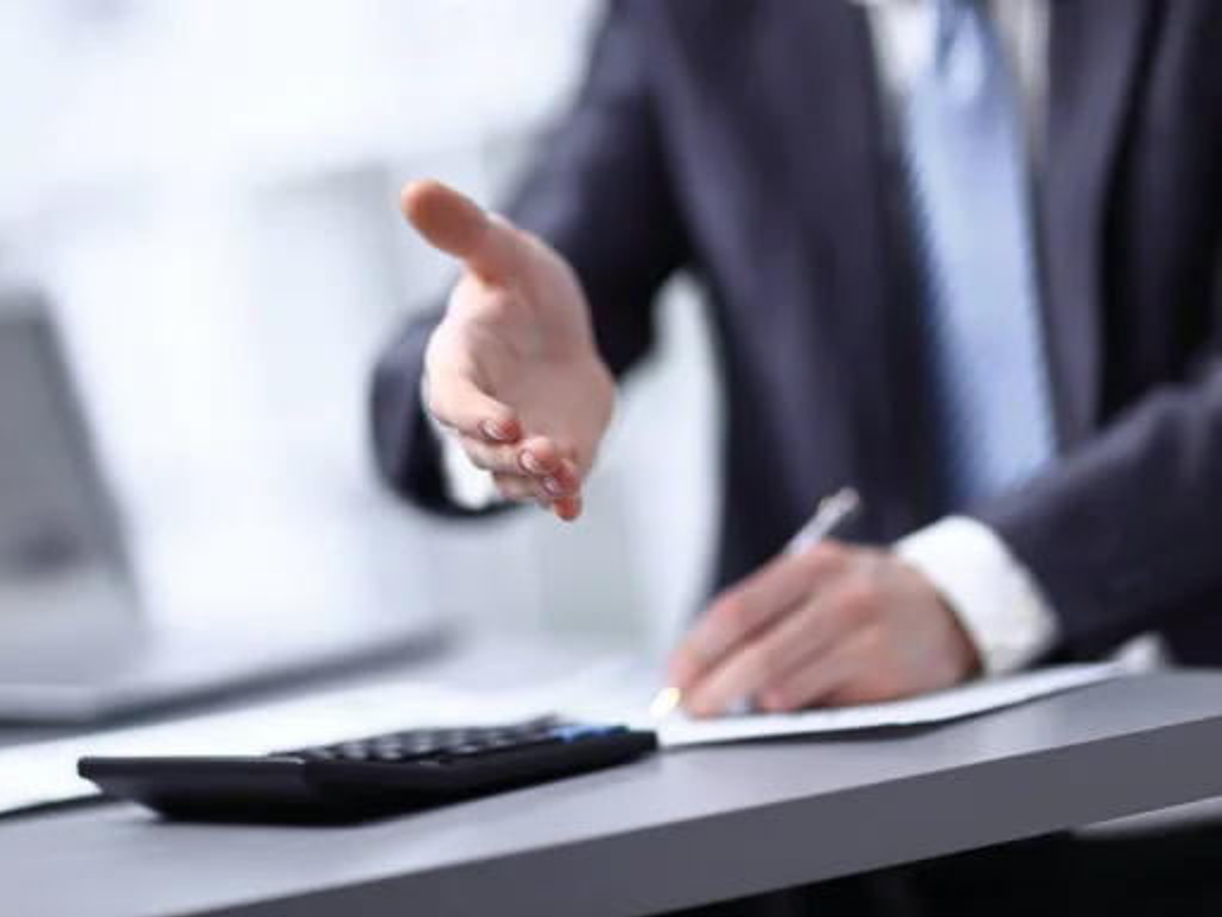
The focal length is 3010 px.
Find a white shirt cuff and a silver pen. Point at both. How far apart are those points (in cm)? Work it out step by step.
White shirt cuff: at (984, 591), depth ~ 108.0 cm
Silver pen: at (793, 548), depth ~ 110.7 cm
Offset across the image ~ 6.8 cm
Depth offset = 110.7 - 108.0 = 2.7 cm
Straight-line distance = sqrt(offset across the image**2 + depth offset**2) = sqrt(6.8**2 + 2.7**2) = 7.3 cm
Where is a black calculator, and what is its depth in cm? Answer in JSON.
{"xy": [366, 772], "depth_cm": 86.5}
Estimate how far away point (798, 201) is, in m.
1.423
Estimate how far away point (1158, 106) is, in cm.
131.4
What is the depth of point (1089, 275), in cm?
131.7
